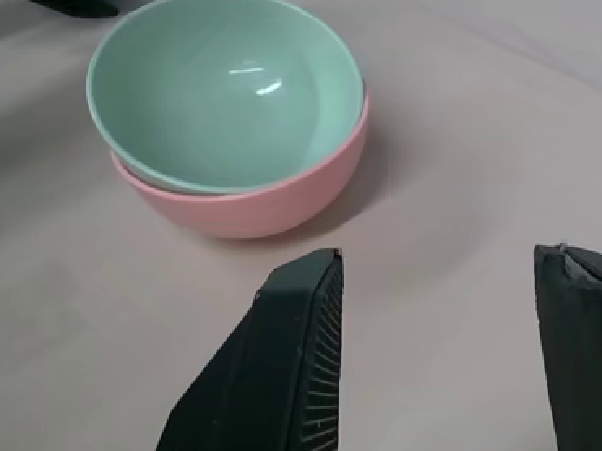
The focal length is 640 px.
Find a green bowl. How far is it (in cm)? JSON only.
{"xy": [223, 93], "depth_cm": 35.0}
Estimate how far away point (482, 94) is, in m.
0.41
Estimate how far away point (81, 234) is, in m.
0.35
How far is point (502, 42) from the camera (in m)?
0.45
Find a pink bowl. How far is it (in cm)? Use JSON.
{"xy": [278, 208], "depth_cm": 28.8}
